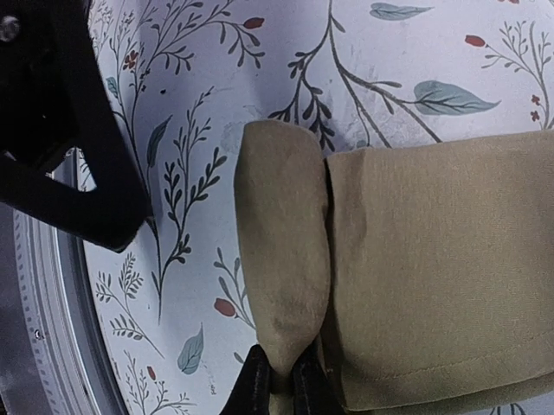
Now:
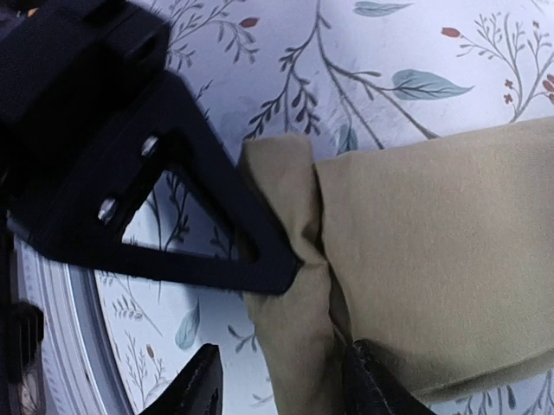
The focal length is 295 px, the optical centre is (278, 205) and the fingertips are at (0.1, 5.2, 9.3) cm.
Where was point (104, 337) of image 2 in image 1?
[103, 355]
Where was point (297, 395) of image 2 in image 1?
out of view
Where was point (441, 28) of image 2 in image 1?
[464, 35]
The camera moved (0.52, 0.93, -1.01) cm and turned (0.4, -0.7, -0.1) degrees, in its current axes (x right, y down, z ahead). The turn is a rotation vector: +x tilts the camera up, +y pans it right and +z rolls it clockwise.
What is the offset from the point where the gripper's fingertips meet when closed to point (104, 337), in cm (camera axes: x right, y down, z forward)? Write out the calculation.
Match in image 1: (103, 355)
Lens distortion: too large to triangulate
Depth ≈ 18.9 cm
Right of the camera ≈ -13.8 cm
Down from the camera ≈ 10.5 cm
From the fingertips = (right, down, depth) - fingertips = (-13.8, 10.5, 18.9) - (0.1, 5.2, 9.3) = (-13.9, 5.3, 9.6) cm
Between the fingers? no
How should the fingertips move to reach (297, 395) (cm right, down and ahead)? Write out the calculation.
Match in image 1: out of view, so can't triangulate
Depth ≈ 9.3 cm
Right of the camera ≈ 0.7 cm
Down from the camera ≈ 7.0 cm
From the fingertips = (right, down, depth) - fingertips = (0.7, 7.0, 9.3) - (0.1, 5.2, 9.3) = (0.6, 1.8, 0.0) cm
Between the fingers? maybe
